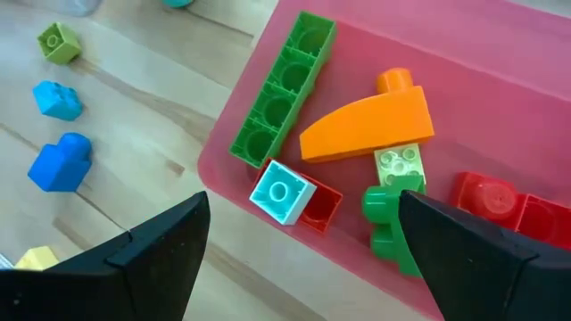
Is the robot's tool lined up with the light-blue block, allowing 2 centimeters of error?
No
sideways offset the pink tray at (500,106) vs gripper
The left/right displacement of the pink tray relative to the tool tip is 15.7 centimeters to the right.
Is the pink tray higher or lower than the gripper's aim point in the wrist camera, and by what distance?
Measured in the wrist cam image, the pink tray's vertical distance from the end effector's aim line is 1.6 centimeters up.
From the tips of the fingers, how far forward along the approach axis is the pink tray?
Depth-wise, along the approach, the pink tray lies in front of the fingers by 12.8 centimeters.
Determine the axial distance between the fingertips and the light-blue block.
Moving straight along its axis, the tool tip reaches the level of the light-blue block after 8.2 centimeters.
